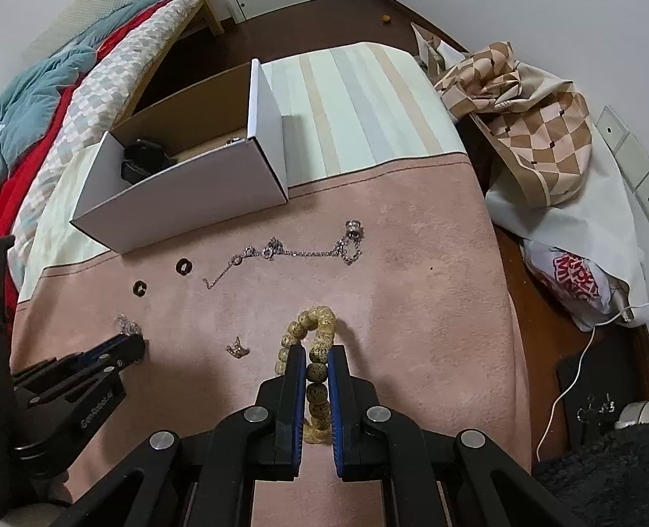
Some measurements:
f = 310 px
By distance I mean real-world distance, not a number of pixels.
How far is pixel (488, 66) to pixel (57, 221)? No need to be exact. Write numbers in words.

eighty centimetres

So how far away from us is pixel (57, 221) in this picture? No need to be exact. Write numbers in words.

thirty-one centimetres

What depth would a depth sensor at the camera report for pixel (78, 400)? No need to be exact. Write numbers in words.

ten centimetres

